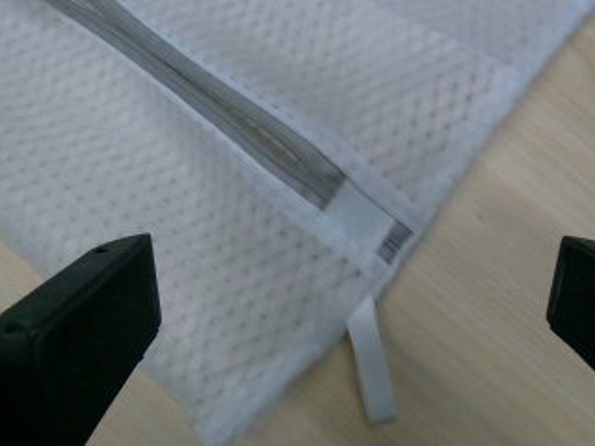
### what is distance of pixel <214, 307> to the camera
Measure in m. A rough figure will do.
around 0.15 metres

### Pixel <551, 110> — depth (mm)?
around 162 millimetres

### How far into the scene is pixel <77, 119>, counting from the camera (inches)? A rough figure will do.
around 7 inches

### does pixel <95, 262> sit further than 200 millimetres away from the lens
no

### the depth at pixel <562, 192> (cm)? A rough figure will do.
around 16 centimetres

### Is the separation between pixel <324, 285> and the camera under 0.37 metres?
yes

